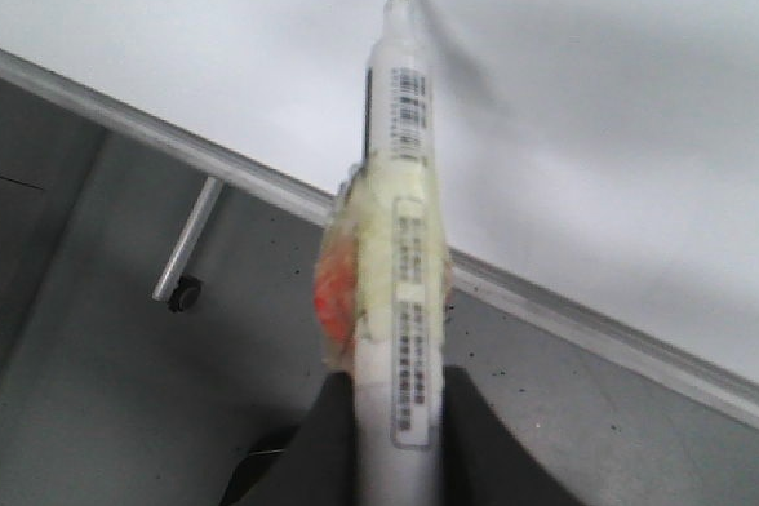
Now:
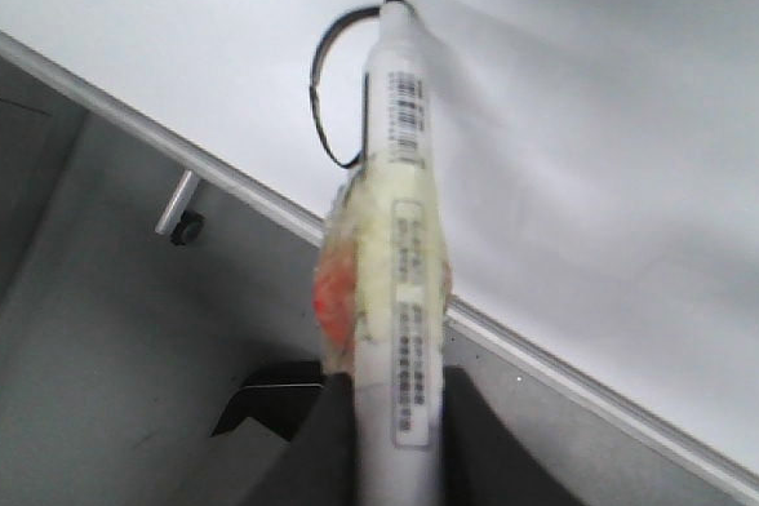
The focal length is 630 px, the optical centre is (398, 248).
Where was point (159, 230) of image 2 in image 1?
[156, 296]
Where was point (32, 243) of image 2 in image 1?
[28, 321]
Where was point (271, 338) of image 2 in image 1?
[276, 402]
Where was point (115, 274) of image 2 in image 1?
[112, 346]
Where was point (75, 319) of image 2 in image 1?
[72, 397]
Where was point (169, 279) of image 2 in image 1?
[168, 347]
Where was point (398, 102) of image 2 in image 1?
moved
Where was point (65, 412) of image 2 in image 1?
[62, 497]
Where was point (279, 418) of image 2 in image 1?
hidden
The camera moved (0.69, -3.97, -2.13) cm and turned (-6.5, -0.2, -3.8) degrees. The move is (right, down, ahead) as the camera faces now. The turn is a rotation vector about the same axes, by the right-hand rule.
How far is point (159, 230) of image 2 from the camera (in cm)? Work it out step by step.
In image 1: (156, 296)
Lens distortion: small
With the camera's turn undone = (156, 296) rotated by (6.5, 0.2, 3.8) degrees = (158, 208)
Shift in y = 208 - 230 = -22 px
Pixels from centre = 208 - 248 = -40 px
Depth = (focal length * move down - pixels from centre * move ahead) / shift = (630 * (-3.97) - (-40) * (-2.13)) / (-22) = (-2501.1 - 85.2) / (-22) = -2586.3 / (-22) = 117.6 cm
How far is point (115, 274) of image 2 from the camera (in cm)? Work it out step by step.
In image 1: (112, 346)
Lens distortion: small
With the camera's turn undone = (112, 346) rotated by (6.5, 0.2, 3.8) degrees = (114, 255)
Shift in y = 255 - 274 = -19 px
Pixels from centre = 255 - 248 = 7 px
Depth = (focal length * move down - pixels from centre * move ahead) / shift = (630 * (-3.97) - 7 * (-2.13)) / (-19) = (-2501.1 - (-14.91)) / (-19) = -2486.19 / (-19) = 130.9 cm
